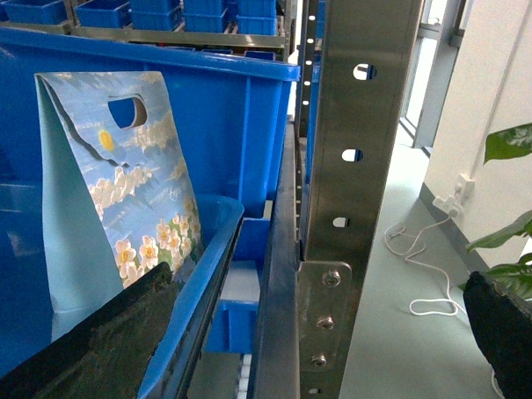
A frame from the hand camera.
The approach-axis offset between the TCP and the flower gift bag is 0.08 meters.
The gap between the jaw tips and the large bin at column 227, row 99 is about 0.28 meters.
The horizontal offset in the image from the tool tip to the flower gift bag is 0.10 meters to the left.
